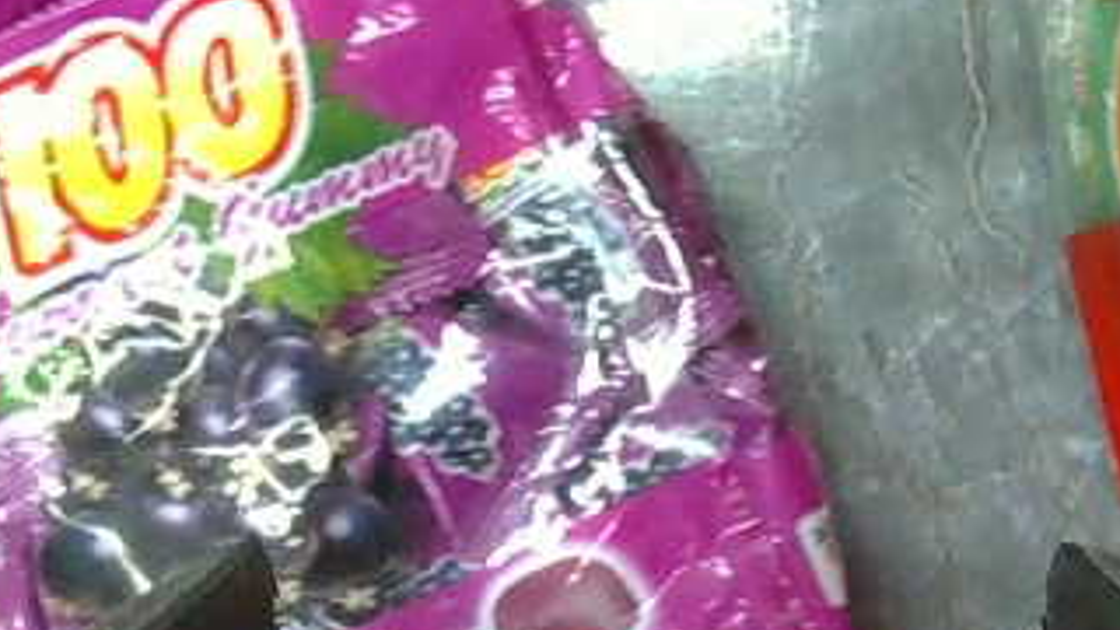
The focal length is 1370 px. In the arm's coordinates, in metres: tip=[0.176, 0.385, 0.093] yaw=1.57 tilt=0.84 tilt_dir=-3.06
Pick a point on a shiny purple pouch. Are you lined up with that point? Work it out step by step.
Shiny purple pouch: at (369, 509)
Where the gripper would land if it went straight down: (685, 553)
Offset right in the image ~ -0.043 m
Offset up in the image ~ 0.006 m
Image right, in the arm's axes = (cos(yaw), sin(yaw)) = (cos(1.57), sin(1.57)) = (0.001, 1.000)
Image up, in the arm's axes = (-sin(yaw), cos(yaw)) = (-1.000, 0.001)
Move = offset right * image right + offset up * image up = -0.043 * (0.001, 1.000) + 0.006 * (-1.000, 0.001) = (-0.006, -0.043) m
New position = tip + move = (0.176, 0.385) + (-0.006, -0.043) = (0.170, 0.342) m
Distance to move = sqrt((-0.006)**2 + (-0.043)**2) = 0.043 m
Lined up (within 0.02 m)? 0.043 >= 0.02, so no
